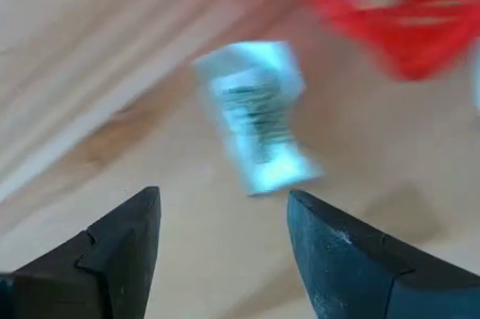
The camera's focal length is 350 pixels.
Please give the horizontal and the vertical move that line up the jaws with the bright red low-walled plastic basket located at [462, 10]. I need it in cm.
5.1 cm to the right and 5.8 cm up to line up with the bright red low-walled plastic basket located at [462, 10].
